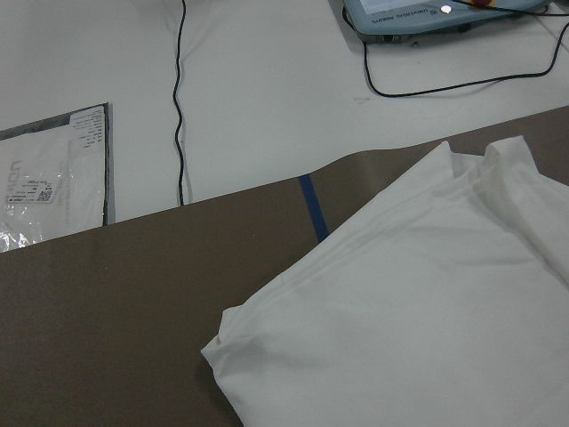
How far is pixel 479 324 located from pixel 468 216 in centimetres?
8.8

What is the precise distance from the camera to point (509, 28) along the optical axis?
0.593m

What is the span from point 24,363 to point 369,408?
256 millimetres

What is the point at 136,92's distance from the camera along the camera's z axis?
24.16 inches

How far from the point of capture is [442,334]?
0.933ft

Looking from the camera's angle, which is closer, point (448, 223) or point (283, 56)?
point (448, 223)

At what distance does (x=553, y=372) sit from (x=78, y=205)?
0.505 meters

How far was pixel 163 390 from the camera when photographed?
0.290 m

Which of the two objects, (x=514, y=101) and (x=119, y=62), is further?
(x=119, y=62)

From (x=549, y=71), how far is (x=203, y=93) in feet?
1.549

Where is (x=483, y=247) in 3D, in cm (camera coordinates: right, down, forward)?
(15.0, 2.4, 31.4)

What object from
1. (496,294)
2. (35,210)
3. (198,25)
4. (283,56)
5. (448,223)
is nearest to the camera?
(496,294)

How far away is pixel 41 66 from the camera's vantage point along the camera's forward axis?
669 mm

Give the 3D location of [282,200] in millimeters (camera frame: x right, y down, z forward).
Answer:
(-2, -13, 359)

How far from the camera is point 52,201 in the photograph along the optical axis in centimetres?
51.8

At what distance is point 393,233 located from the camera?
329 millimetres

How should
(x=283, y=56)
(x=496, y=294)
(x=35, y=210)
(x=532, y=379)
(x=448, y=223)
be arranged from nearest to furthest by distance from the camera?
1. (x=532, y=379)
2. (x=496, y=294)
3. (x=448, y=223)
4. (x=35, y=210)
5. (x=283, y=56)

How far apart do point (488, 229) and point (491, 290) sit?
0.166 ft

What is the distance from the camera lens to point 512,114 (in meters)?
0.517

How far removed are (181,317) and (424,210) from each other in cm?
21.0

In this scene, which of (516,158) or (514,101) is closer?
(516,158)

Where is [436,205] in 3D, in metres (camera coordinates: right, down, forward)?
(0.123, -0.008, 0.338)

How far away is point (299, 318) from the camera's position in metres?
0.303
